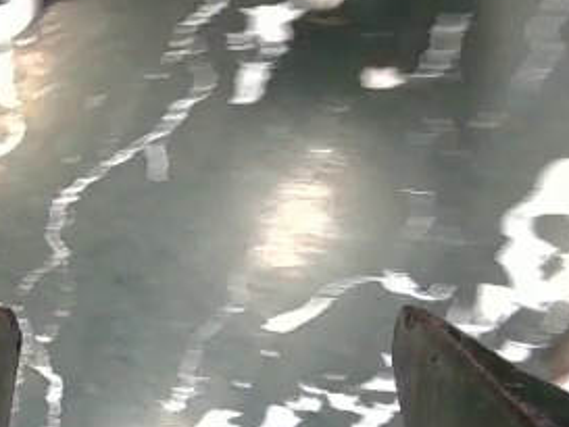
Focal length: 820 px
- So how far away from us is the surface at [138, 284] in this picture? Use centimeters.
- Approximately 23.6 cm.
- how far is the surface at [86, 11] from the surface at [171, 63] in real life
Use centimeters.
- Approximately 2.5 cm.
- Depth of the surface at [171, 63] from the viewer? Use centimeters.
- Approximately 20.9 cm.
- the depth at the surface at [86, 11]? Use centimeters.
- Approximately 20.5 cm.
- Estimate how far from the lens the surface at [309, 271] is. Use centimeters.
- Approximately 23.0 cm.
